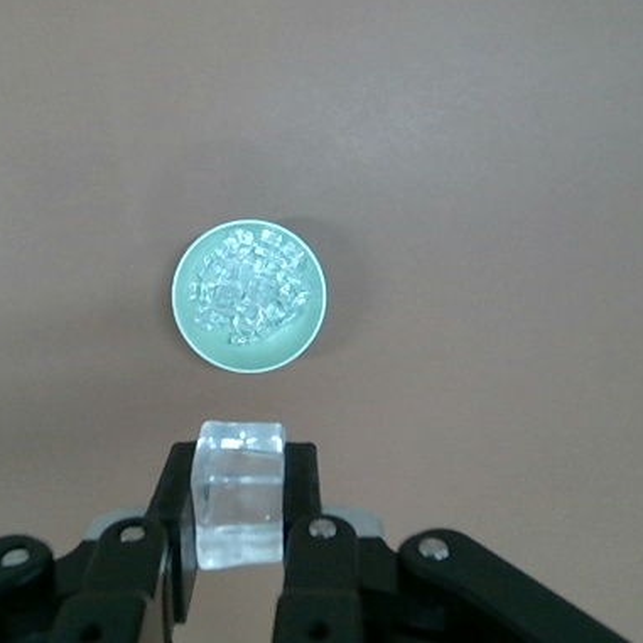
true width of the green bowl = 13.6 cm
